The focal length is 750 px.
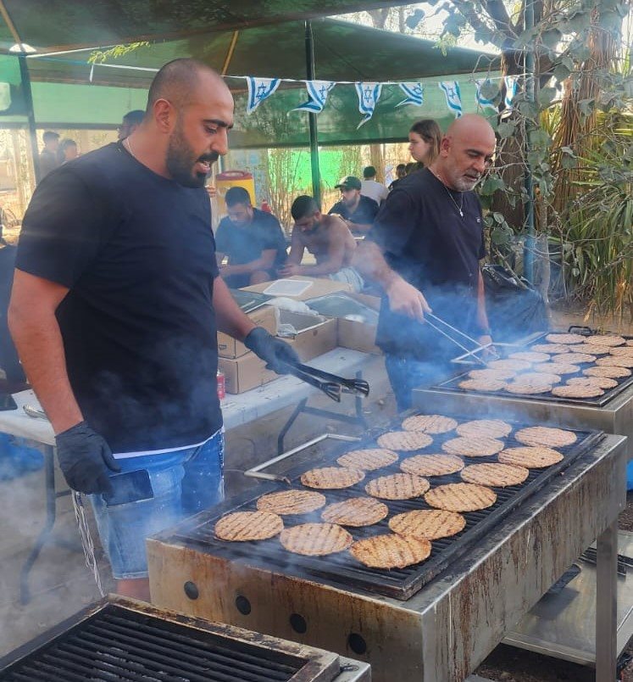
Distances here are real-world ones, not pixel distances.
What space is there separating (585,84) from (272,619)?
7.97 meters

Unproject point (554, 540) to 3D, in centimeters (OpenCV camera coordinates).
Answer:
(70, 59, 221)

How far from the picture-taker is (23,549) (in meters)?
4.50

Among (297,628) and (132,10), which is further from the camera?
(132,10)

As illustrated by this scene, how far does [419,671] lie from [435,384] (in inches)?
72.6

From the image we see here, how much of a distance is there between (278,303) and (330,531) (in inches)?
126

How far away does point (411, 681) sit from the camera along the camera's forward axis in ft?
5.33

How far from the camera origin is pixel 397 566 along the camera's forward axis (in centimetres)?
180

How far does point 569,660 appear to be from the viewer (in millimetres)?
3221

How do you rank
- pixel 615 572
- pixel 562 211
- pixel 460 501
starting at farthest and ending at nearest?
pixel 562 211 > pixel 615 572 > pixel 460 501

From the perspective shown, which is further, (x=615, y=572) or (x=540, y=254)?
(x=540, y=254)

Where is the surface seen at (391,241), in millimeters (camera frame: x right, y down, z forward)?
(401, -529, 3979)

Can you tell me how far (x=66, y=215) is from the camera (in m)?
2.20

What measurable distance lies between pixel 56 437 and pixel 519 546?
134 cm

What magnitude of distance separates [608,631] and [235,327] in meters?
1.92

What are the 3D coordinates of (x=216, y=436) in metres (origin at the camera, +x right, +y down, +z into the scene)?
(-0.36, 0.34, 2.69)

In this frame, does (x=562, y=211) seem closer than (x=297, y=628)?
No

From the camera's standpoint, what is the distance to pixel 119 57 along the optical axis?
410 inches

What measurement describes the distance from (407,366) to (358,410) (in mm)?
1533

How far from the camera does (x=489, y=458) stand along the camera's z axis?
258 centimetres

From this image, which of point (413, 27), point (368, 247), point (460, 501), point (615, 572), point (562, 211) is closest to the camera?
point (460, 501)

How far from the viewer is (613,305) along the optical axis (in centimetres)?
893

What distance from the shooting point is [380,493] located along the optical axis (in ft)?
7.56
